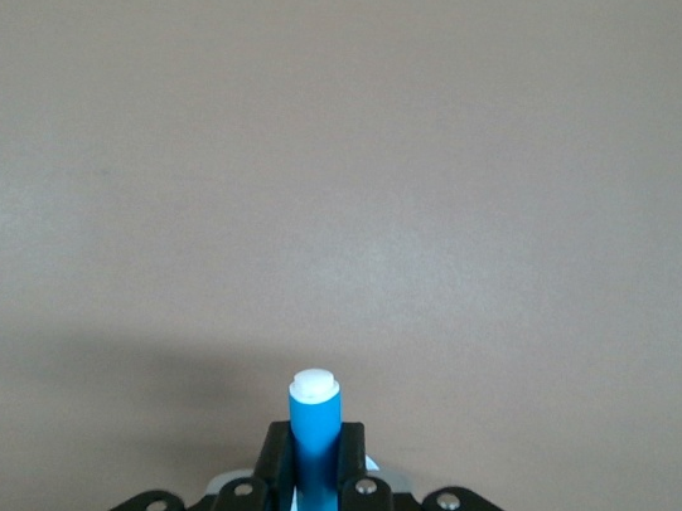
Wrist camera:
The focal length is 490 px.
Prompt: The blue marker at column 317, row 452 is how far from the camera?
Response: 5.6 in.

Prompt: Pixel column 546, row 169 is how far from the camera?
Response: 13.8 in.

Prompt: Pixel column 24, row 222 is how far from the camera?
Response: 13.1 in.

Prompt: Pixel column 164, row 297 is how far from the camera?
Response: 13.0 in.

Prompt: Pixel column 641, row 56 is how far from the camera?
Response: 14.3 in.

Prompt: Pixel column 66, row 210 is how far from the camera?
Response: 13.2 in.

